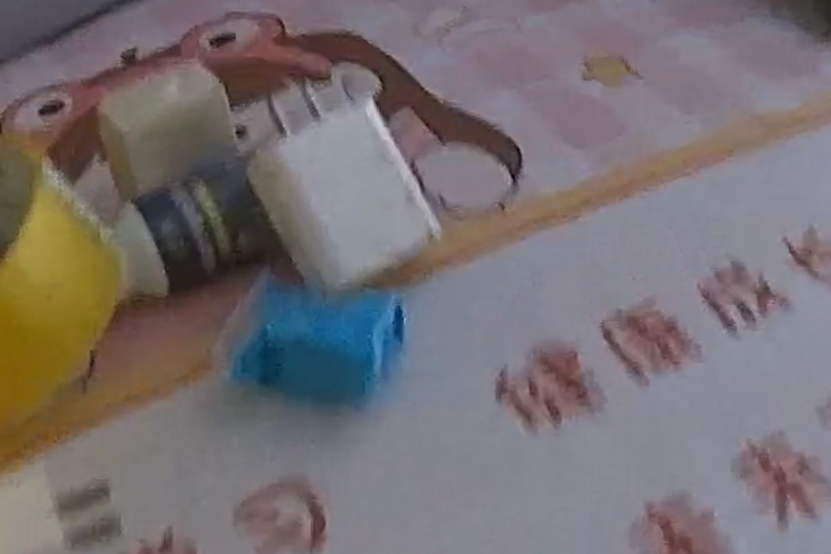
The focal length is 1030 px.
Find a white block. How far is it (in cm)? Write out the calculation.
Location: (344, 204)
Endpoints: (277, 231), (408, 166)
Apparent size = sqrt((408 - 277)^2 + (231 - 166)^2) = 146 px
Real size: about 4.5 cm
Distance from the camera = focal length * real size / apparent size = 1030 * 4.5 / 146 = 31.7 cm
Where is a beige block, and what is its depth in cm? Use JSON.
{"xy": [166, 122], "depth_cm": 30.6}
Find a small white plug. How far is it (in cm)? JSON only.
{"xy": [29, 539], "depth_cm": 22.9}
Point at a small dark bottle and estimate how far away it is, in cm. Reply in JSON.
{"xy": [200, 218], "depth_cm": 30.3}
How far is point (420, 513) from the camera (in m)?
0.265
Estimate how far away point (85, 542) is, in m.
0.254
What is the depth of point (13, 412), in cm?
26.6
